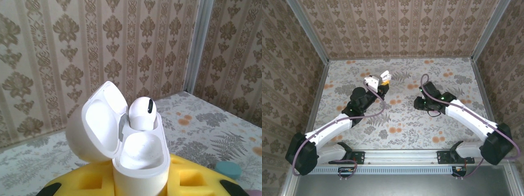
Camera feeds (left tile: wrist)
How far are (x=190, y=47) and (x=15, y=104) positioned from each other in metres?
0.72

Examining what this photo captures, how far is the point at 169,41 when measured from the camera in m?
0.70

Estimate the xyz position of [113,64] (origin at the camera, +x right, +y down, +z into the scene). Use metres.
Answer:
(-0.060, -0.116, 0.600)

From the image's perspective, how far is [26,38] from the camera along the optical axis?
0.43m

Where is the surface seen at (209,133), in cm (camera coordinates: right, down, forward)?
(26.0, 11.6, 56.0)

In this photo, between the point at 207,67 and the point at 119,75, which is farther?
the point at 207,67

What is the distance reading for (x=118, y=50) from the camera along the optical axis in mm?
588

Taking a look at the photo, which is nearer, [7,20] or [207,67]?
[7,20]

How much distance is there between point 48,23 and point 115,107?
1.485 ft

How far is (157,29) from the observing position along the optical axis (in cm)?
64.6

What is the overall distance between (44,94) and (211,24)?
0.70 m

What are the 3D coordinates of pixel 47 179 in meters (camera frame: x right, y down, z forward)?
(-0.189, 0.185, 0.393)

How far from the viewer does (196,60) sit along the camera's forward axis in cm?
80.6

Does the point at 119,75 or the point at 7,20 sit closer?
the point at 7,20

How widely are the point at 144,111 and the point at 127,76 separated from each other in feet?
1.89

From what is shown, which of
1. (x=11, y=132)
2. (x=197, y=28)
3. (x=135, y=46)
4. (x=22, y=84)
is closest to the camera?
(x=22, y=84)

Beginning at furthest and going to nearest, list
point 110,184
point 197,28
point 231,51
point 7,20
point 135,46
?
1. point 197,28
2. point 231,51
3. point 135,46
4. point 7,20
5. point 110,184

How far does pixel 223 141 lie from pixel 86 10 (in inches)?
22.17

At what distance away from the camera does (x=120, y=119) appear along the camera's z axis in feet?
0.28

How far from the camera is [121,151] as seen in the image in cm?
6.6

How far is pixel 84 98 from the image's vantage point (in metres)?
0.59

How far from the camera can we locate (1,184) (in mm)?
381

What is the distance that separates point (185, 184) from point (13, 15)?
49.5 centimetres
